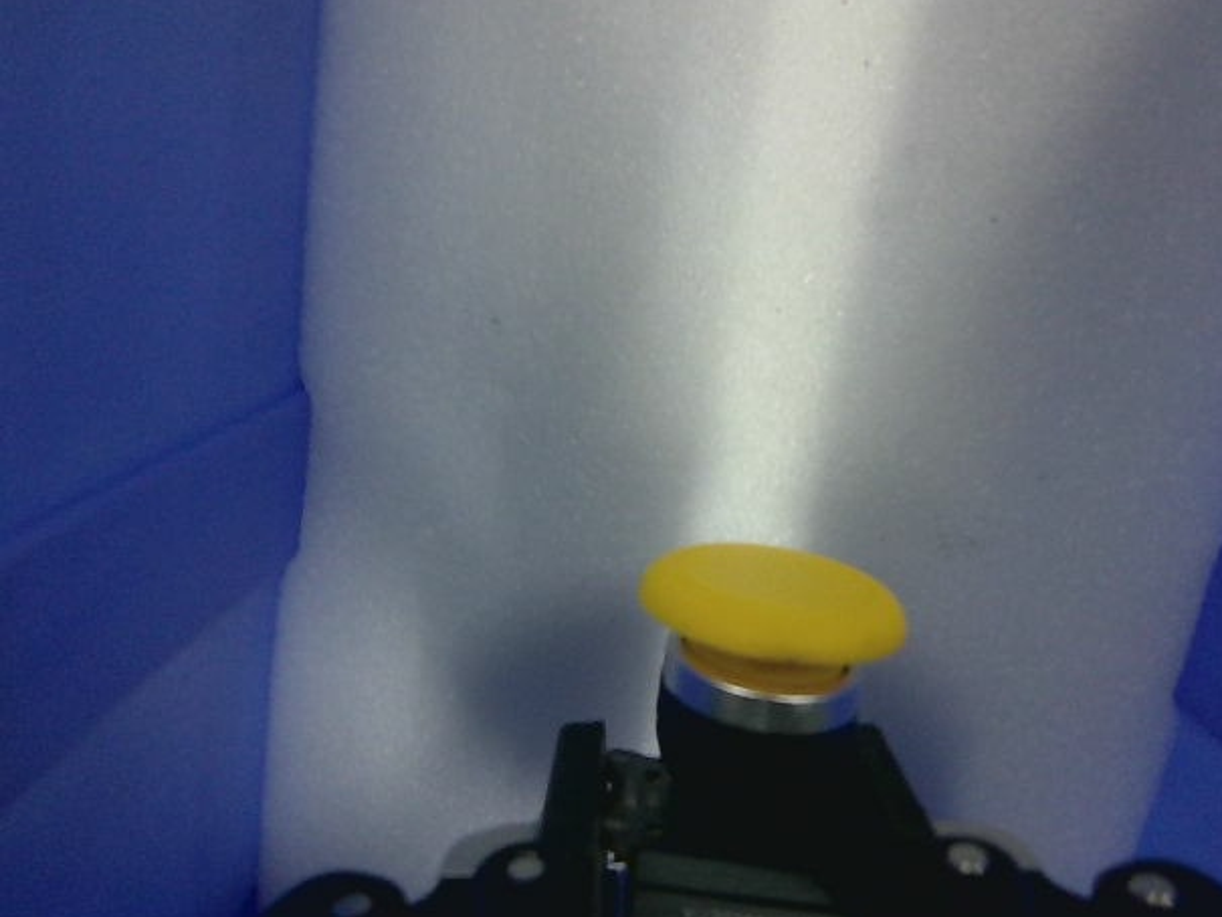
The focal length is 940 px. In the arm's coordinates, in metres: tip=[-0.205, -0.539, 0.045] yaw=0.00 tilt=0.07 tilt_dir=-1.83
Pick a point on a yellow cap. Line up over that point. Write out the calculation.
Yellow cap: at (772, 604)
Where the gripper would land: (719, 782)
Gap right in the picture ≈ 0.008 m
Gap up in the picture ≈ 0.032 m
Picture right, in the arm's axes = (cos(yaw), sin(yaw)) = (cos(0.00), sin(0.00)) = (1.000, 0.000)
Picture up, in the arm's axes = (-sin(yaw), cos(yaw)) = (0.000, 1.000)
Move = gap right × picture right + gap up × picture up = 0.008 × (1.000, 0.000) + 0.032 × (0.000, 1.000) = (0.008, 0.032) m
Goal = tip + move = (-0.205, -0.539) + (0.008, 0.032) = (-0.197, -0.507) m
Distance to move = √(0.008² + 0.032²) = 0.033 m
Lined up before the move (within 0.02 m)? 0.033 ≥ 0.02, so no
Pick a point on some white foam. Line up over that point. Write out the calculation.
White foam: at (604, 263)
Where the gripper would land: (719, 782)
Gap right in the picture ≈ -0.019 m
Gap up in the picture ≈ 0.088 m
Picture right, in the arm's axes = (cos(yaw), sin(yaw)) = (cos(0.00), sin(0.00)) = (1.000, 0.000)
Picture up, in the arm's axes = (-sin(yaw), cos(yaw)) = (0.000, 1.000)
Move = gap right × picture right + gap up × picture up = -0.019 × (1.000, 0.000) + 0.088 × (0.000, 1.000) = (-0.019, 0.088) m
Goal = tip + move = (-0.205, -0.539) + (-0.019, 0.088) = (-0.224, -0.451) m
Distance to move = √((-0.019)² + 0.088²) = 0.090 m
Lined up before the move (within 0.02 m)? 0.090 ≥ 0.02, so no
